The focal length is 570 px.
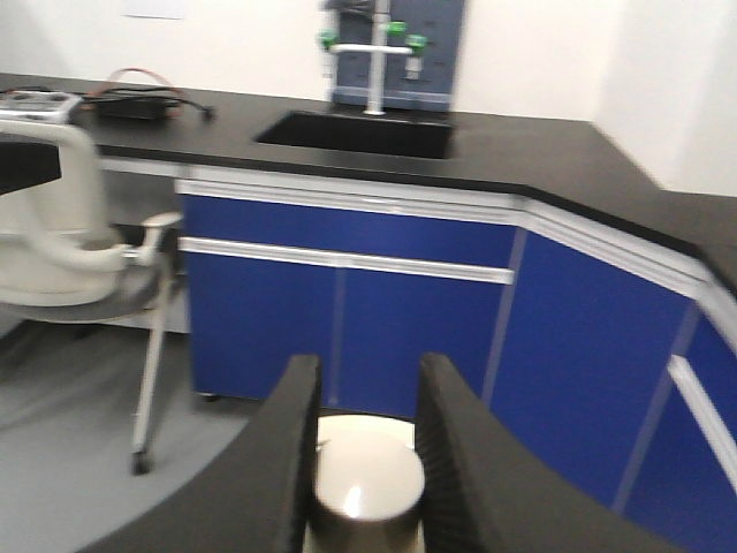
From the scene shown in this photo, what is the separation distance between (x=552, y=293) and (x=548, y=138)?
0.528 metres

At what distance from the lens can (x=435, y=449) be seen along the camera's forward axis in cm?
9.1

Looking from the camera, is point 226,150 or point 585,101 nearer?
point 226,150

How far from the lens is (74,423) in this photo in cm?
154.9

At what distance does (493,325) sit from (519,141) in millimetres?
508

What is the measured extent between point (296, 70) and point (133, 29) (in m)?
0.558

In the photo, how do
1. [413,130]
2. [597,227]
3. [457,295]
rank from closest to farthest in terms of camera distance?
[597,227] < [457,295] < [413,130]

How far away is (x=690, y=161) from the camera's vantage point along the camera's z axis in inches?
44.46

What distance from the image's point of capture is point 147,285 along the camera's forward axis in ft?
4.522

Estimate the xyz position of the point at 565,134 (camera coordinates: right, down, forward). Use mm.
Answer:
(547, -350, 1585)

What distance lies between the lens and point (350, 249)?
131.0 centimetres

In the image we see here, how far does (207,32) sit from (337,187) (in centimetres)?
94.3

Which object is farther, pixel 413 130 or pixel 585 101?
pixel 585 101

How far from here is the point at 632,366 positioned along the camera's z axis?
1.068m

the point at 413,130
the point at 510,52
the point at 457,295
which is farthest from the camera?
the point at 510,52

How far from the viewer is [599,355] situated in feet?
3.683

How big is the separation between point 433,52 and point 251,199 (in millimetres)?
778

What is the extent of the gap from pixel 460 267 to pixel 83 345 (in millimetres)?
1331

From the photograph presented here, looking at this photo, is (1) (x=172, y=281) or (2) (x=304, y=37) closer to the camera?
(1) (x=172, y=281)

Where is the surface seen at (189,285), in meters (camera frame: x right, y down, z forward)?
(-0.454, 0.065, 1.423)

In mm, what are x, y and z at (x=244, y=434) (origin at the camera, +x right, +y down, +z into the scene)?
(-19, 27, 87)

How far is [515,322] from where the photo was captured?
1.293 metres

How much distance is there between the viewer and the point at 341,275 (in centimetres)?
134.7
